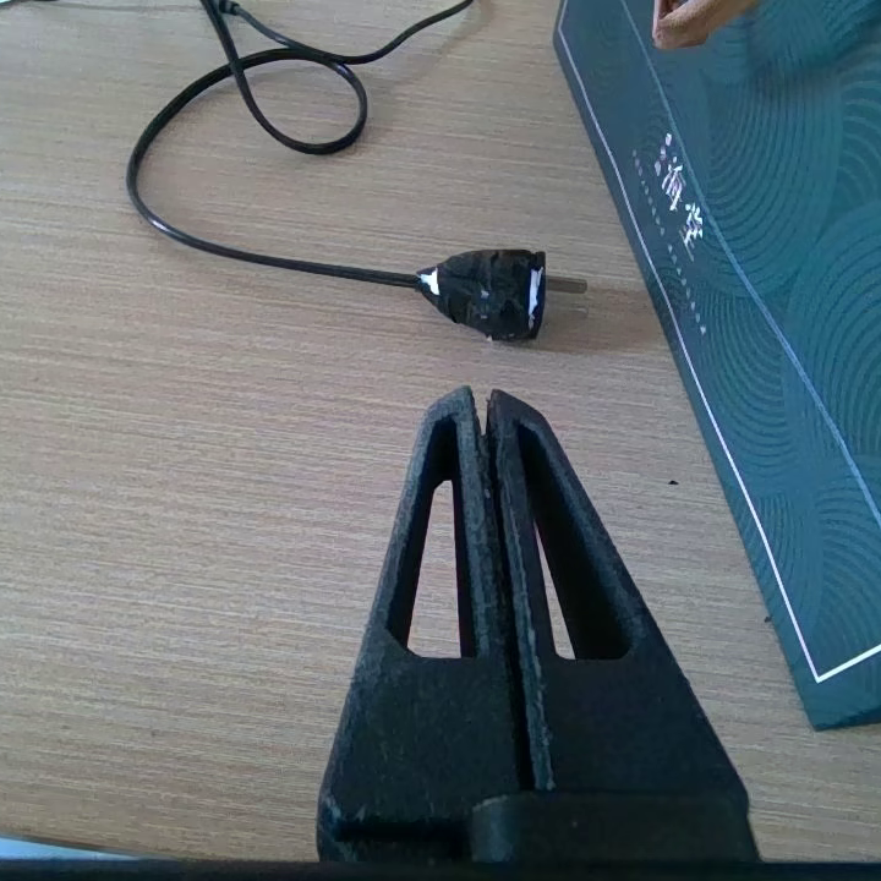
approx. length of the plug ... 41 mm
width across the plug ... 29 mm
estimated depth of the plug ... 269 mm
